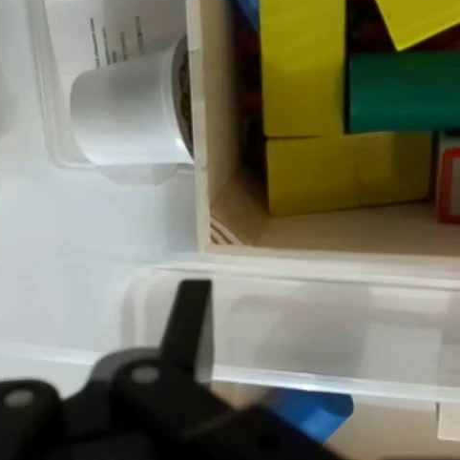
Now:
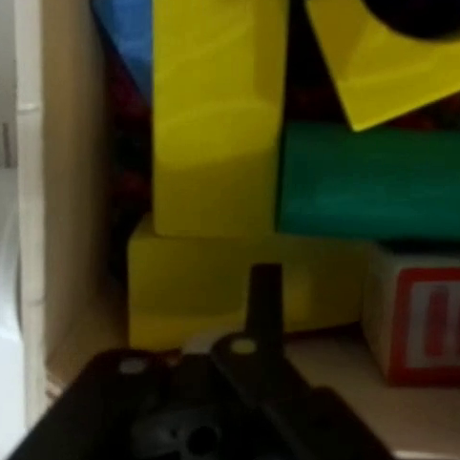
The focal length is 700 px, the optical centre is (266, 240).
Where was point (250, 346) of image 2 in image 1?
on the gripper
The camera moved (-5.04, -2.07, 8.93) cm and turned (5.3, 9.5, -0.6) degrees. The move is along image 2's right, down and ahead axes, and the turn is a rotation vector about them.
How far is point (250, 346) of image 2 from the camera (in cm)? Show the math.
Match in image 1: it moves with the camera, so can't triangulate
Depth ~ 12.3 cm
